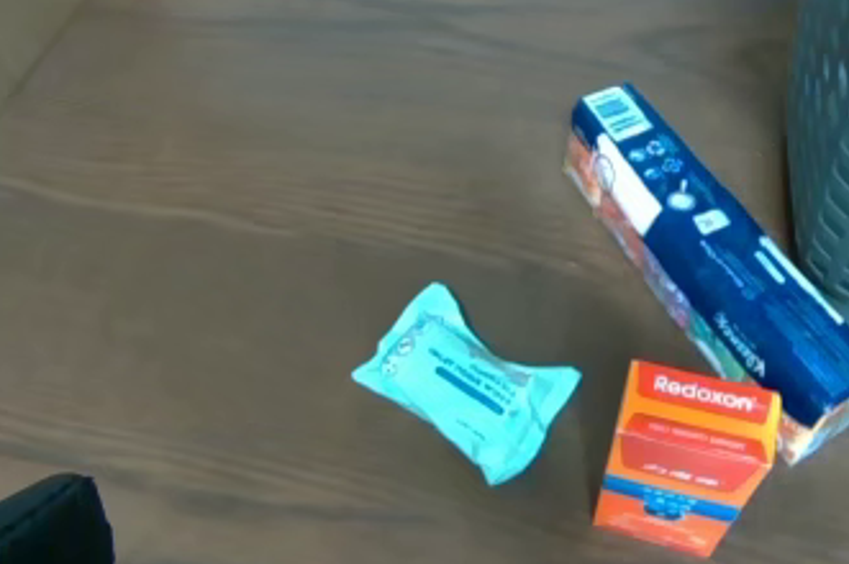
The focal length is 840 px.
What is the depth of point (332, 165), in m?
0.649
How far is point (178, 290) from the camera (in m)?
0.581
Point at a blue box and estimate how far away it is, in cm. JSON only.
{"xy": [775, 342], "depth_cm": 46.9}
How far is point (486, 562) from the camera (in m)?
0.470
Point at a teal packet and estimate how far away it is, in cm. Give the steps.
Position in the image: (491, 398)
Endpoints: (397, 321), (542, 435)
Apparent span = √((542 − 397)² + (435 − 321)²) = 184 px
Real span ≈ 11.7 cm
Depth = focal length × real span ÷ apparent span = 840 × 11.7 ÷ 184 = 53.4 cm
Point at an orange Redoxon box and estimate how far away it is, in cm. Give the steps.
Position in the image: (696, 434)
Endpoints: (614, 443), (761, 478)
Apparent span = √((761 − 614)² + (478 − 443)²) = 151 px
Real span ≈ 6.6 cm
Depth = focal length × real span ÷ apparent span = 840 × 6.6 ÷ 151 = 36.7 cm
